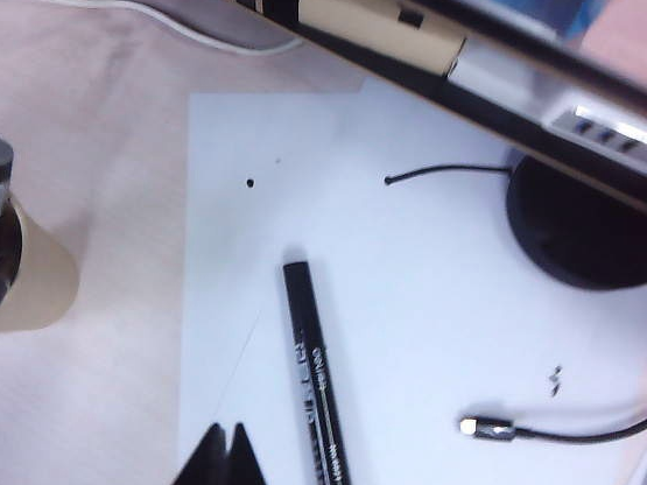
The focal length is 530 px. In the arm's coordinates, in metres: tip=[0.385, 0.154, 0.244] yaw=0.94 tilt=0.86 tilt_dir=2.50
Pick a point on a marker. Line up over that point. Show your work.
Marker: pixel (332, 473)
Spot straight below the gripper: (261, 407)
Offset right in the image ≈ 0.037 m
Offset up in the image ≈ -0.031 m
Image right, in the arm's axes = (cos(yaw), sin(yaw)) = (cos(0.94), sin(0.94)) = (0.590, 0.808)
Image up, in the arm's axes = (-sin(yaw), cos(yaw)) = (-0.808, 0.590)
Move = offset right × image right + offset up × image up = 0.037 × (0.590, 0.808) + (-0.031) × (-0.808, 0.590) = (0.047, 0.012) m
Goal = tip + move = (0.385, 0.154) + (0.047, 0.012) = (0.432, 0.166) m
Length of the move = √(0.047² + 0.012²) = 0.049 m
Lined up before the move (within 0.02 m)? 0.049 ≥ 0.02, so no
